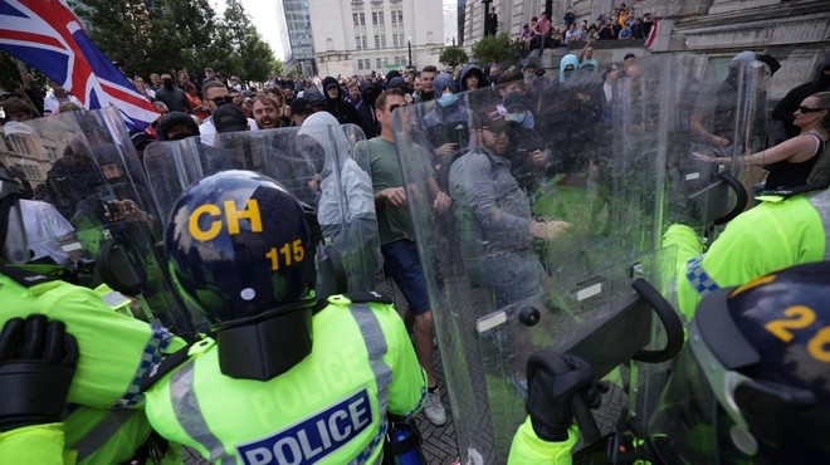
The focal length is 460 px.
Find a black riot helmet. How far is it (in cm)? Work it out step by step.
Position in the image: (245, 269)
Opposite edges: (220, 174), (276, 375)
Apparent size = √((276 − 220)² + (375 − 174)²) = 209 px
Actual size ≈ 41.1 cm
Depth = focal length × actual size ÷ apparent size = 460 × 41.1 ÷ 209 = 90.5 cm
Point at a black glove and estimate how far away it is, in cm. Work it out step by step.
Position in the image: (555, 392)
Opposite edges: (546, 440), (561, 356)
Apparent size = √((561 − 546)² + (440 − 356)²) = 85 px
Actual size ≈ 16.7 cm
Depth = focal length × actual size ÷ apparent size = 460 × 16.7 ÷ 85 = 90.4 cm
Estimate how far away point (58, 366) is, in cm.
95.5
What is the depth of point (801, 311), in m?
0.708
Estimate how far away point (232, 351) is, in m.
0.902
